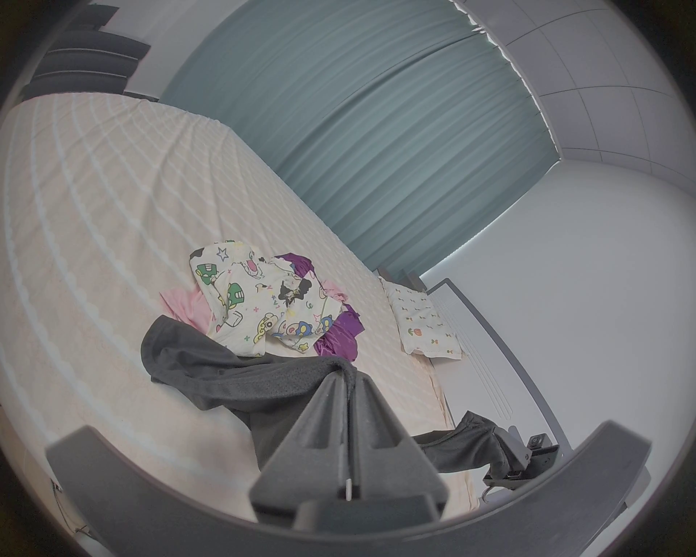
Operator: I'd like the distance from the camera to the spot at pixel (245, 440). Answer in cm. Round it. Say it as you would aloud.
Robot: Eighteen centimetres
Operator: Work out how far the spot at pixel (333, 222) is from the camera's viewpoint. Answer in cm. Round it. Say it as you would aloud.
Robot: One hundred fifty-nine centimetres
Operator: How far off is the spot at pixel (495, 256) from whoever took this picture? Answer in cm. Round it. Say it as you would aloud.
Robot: One hundred twenty-five centimetres
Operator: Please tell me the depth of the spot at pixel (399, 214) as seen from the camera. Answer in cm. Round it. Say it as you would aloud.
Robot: One hundred fifty-five centimetres
